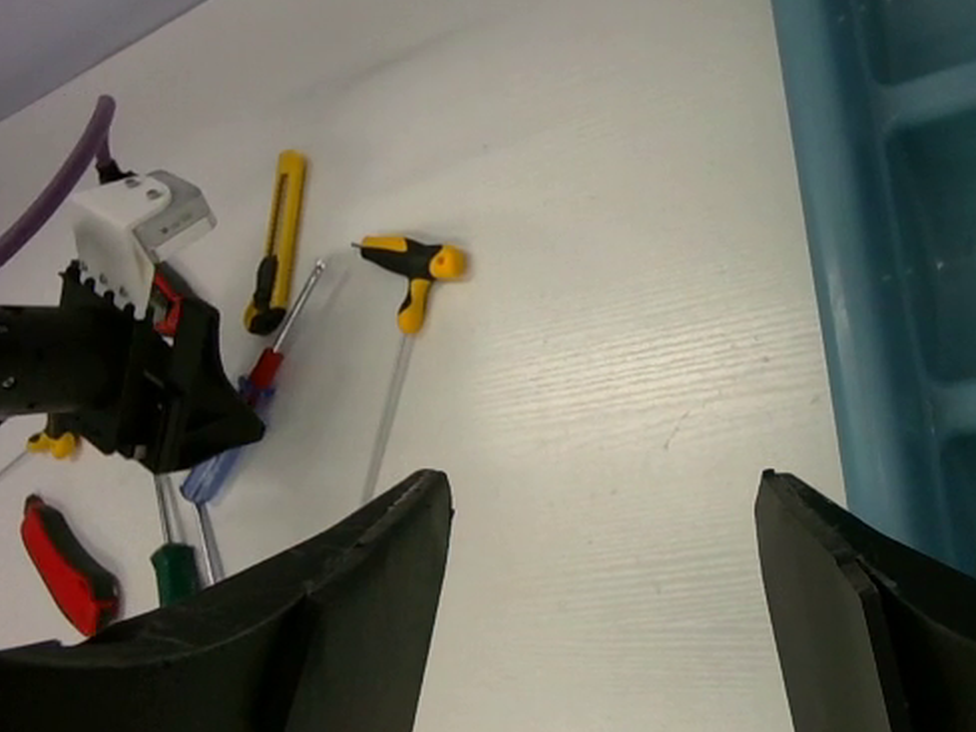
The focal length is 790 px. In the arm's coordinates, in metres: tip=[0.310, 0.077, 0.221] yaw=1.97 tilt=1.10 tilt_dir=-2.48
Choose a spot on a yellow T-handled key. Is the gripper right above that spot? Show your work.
Yellow T-handled key: at (422, 262)
Spot straight below the gripper: (838, 504)
Gap right in the image ≈ -0.226 m
Gap up in the image ≈ 0.142 m
Image right, in the arm's axes = (cos(yaw), sin(yaw)) = (cos(1.97), sin(1.97)) = (-0.389, 0.921)
Image up, in the arm's axes = (-sin(yaw), cos(yaw)) = (-0.921, -0.389)
Move = gap right × image right + gap up × image up = -0.226 × (-0.389, 0.921) + 0.142 × (-0.921, -0.389) = (-0.043, -0.263) m
Goal = tip + move = (0.310, 0.077) + (-0.043, -0.263) = (0.267, -0.186) m
Distance to move = √((-0.043)² + (-0.263)²) = 0.266 m
Lined up (within 0.02 m)? 0.266 ≥ 0.02, so no
